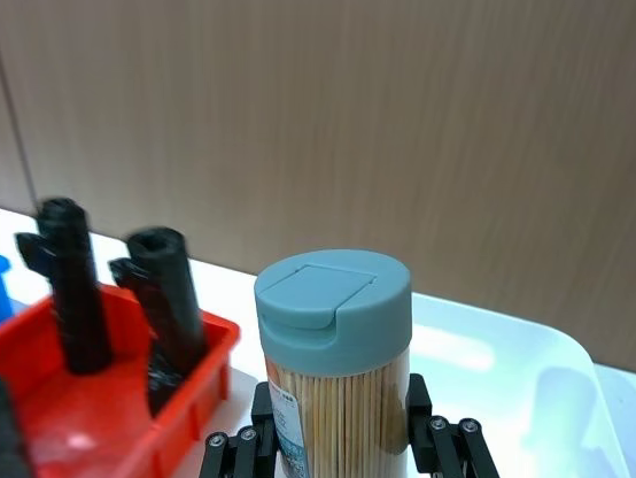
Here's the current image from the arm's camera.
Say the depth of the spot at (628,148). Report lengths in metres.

About 0.404 metres from the camera.

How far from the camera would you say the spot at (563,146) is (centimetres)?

42.1 centimetres from the camera.

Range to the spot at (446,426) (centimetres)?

The depth is 13.4 centimetres.

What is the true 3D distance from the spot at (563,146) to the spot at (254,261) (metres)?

Just about 0.375 metres.

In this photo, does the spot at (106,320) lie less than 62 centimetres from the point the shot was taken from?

yes

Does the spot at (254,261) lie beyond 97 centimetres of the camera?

no

